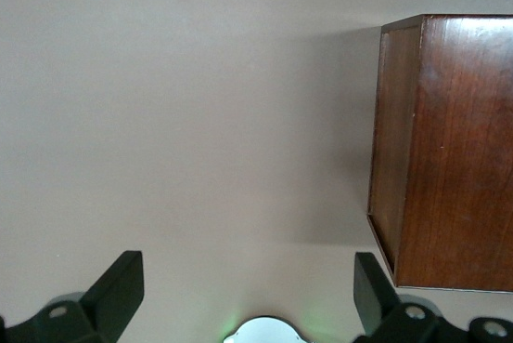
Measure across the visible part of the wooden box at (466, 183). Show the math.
Physical size ≈ 34.0 cm
Opposite edges: (466, 15), (466, 288)
Size in the image = 288 - 15 = 273 px
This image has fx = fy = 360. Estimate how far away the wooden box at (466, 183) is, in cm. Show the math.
Distance from the camera = focal length × physical size / size in the image = 360 × 34.0 / 273 = 44.8 cm
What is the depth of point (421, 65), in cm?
40.8
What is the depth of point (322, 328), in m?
0.743
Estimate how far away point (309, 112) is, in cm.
64.4
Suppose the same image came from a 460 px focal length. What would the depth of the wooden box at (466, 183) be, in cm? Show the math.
Distance from the camera = focal length × physical size / size in the image = 460 × 34.0 / 273 = 57.3 cm
